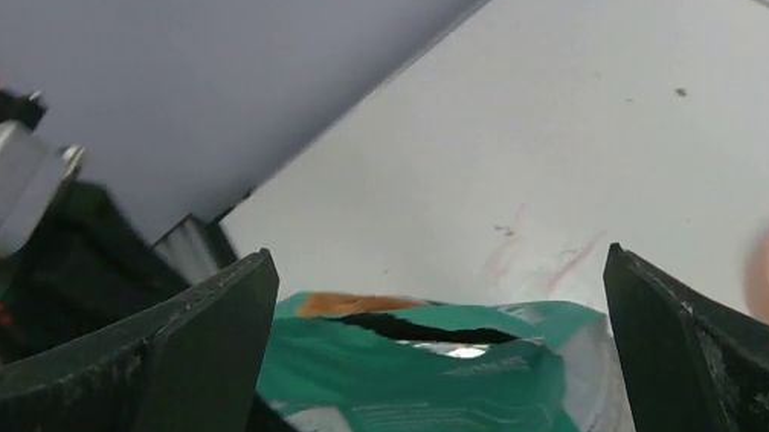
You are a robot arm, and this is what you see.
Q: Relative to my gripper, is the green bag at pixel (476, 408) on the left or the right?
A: Right.
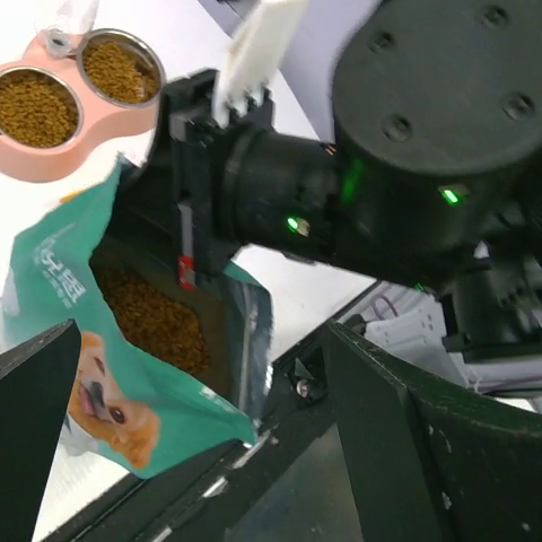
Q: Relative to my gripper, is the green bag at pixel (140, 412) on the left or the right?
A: Left.
